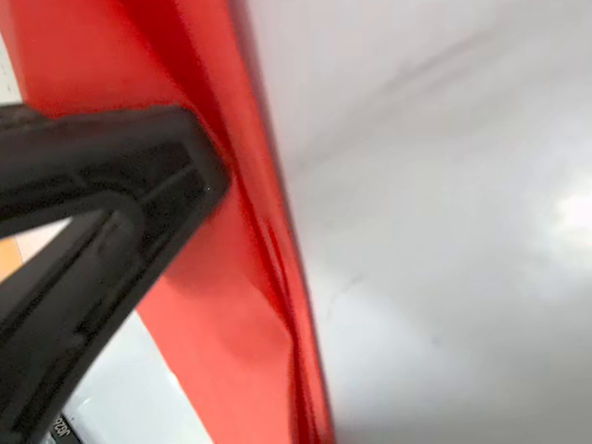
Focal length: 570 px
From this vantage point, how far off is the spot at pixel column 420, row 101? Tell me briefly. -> The distance between the lens and the spot at pixel column 420, row 101 is 5.3 cm.
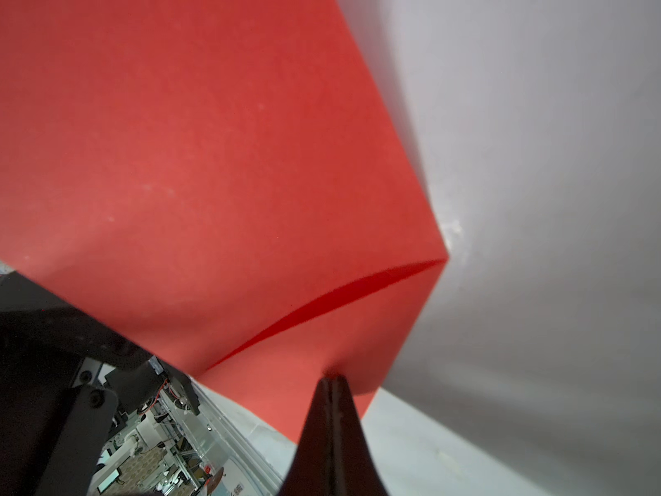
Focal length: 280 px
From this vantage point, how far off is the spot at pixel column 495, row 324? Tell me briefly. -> The distance between the lens and the spot at pixel column 495, row 324 is 6.1 cm.
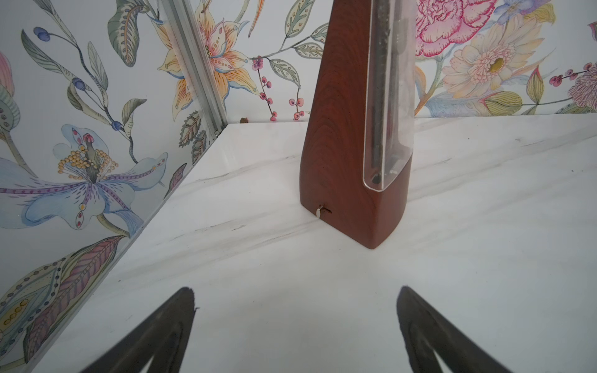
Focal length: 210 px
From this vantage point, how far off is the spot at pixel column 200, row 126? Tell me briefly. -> The distance between the lens and the spot at pixel column 200, row 126 is 47.0 cm.
